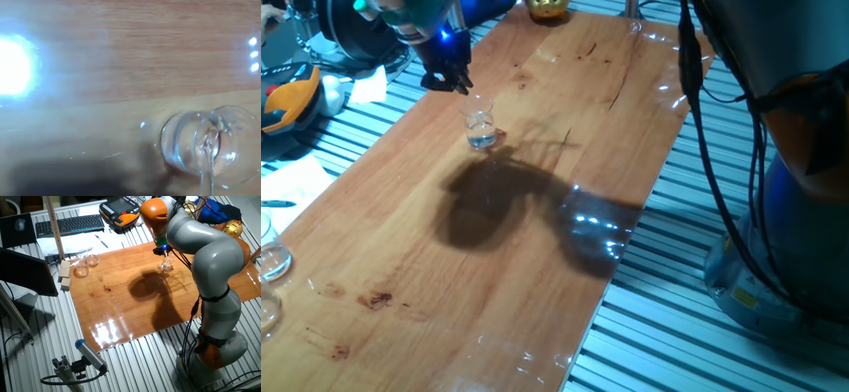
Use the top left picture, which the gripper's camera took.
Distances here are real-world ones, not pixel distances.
[request] how far between the spot at x=181, y=180 and the spot at x=111, y=168
[reply] ~76 mm
[request] Guess how far the spot at x=47, y=160 is from the lens.
[reply] ~369 mm
[request] distance between the spot at x=171, y=95 and the spot at x=47, y=160?
[reply] ~140 mm
[request] What is the Euclidean distance between the spot at x=171, y=17 and the spot at x=24, y=63?
[reply] ~154 mm
[request] Is the spot at x=171, y=17 less than 200 mm from the camera? True or false?
[reply] False
[request] Find the depth of the spot at x=171, y=95.
[reply] ~403 mm
[request] distance from camera to the spot at x=181, y=180?
[reply] ~403 mm
